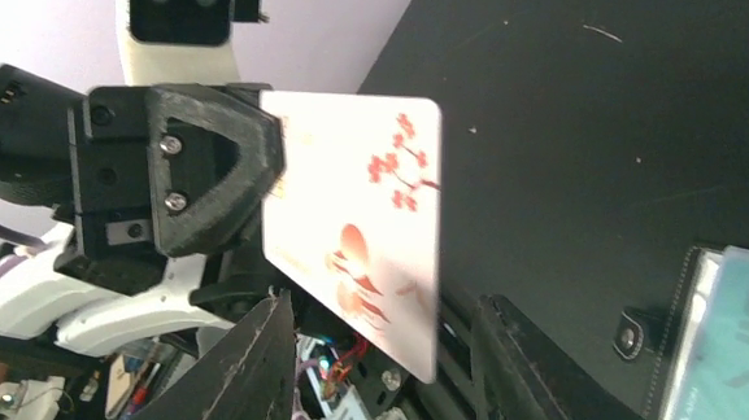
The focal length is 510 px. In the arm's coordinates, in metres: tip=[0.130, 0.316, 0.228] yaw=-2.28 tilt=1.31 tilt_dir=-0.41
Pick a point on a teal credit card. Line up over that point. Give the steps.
Teal credit card: pixel (732, 405)
Where the gripper would land: (398, 328)
Gap right in the picture ≈ -0.010 m (as if seen from straight overhead; perspective puts the point's pixel right of the landing spot)
Gap up in the picture ≈ 0.024 m (as if seen from straight overhead; perspective puts the point's pixel below the landing spot)
Picture right, in the arm's axes = (cos(yaw), sin(yaw)) = (cos(-2.28), sin(-2.28)) = (-0.651, -0.759)
Picture up, in the arm's axes = (-sin(yaw), cos(yaw)) = (0.759, -0.651)
Move = gap right × picture right + gap up × picture up = -0.010 × (-0.651, -0.759) + 0.024 × (0.759, -0.651) = (0.025, -0.008) m
Target = tip + move = (0.130, 0.316) + (0.025, -0.008) = (0.155, 0.308) m
Length of the move = √(0.025² + (-0.008)²) = 0.026 m
Already lined up (within 0.02 m)? 0.026 ≥ 0.02, so no
